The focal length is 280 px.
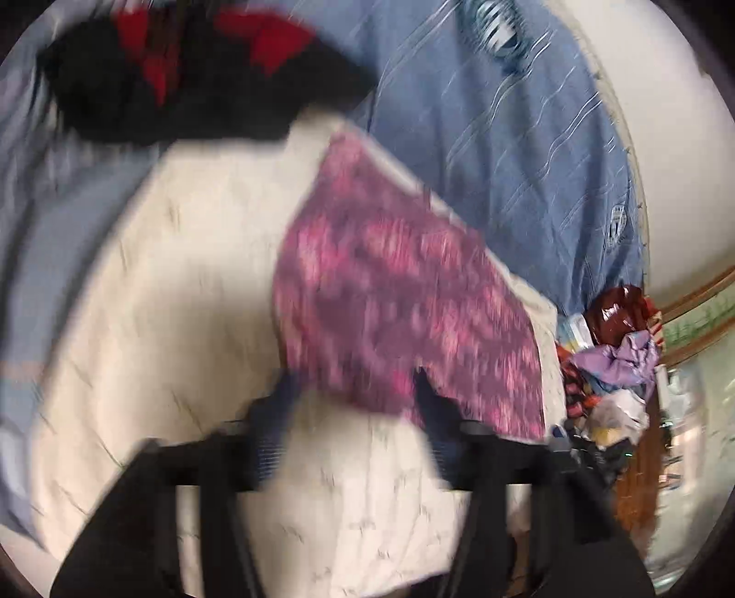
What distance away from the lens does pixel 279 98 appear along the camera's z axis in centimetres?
20.8

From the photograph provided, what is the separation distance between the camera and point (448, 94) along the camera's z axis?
10.66 inches

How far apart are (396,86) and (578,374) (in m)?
0.767

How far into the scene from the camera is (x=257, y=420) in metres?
0.080

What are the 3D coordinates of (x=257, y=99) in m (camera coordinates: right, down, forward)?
(-0.090, -0.182, 0.195)

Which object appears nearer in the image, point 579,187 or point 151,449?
point 151,449

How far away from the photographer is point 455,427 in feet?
0.263

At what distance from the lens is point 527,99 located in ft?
0.869

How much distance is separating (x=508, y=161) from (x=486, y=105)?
0.090 m

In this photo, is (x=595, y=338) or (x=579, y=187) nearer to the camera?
(x=579, y=187)

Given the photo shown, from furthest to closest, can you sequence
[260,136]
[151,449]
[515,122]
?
[515,122]
[260,136]
[151,449]

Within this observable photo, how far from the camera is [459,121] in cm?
29.5

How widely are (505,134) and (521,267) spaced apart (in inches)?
9.67

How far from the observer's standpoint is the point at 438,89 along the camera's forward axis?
0.267 metres

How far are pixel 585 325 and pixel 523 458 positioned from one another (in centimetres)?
82.0

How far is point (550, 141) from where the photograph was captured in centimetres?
30.2

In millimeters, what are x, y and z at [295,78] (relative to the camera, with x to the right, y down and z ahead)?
(-61, -218, 209)
